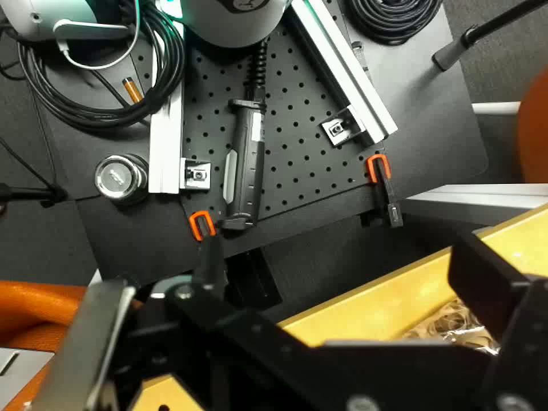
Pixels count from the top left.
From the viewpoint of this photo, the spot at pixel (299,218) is 63.7 centimetres away.
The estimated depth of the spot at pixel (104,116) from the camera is 57.3 centimetres.
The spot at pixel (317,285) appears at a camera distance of 154.7 centimetres.
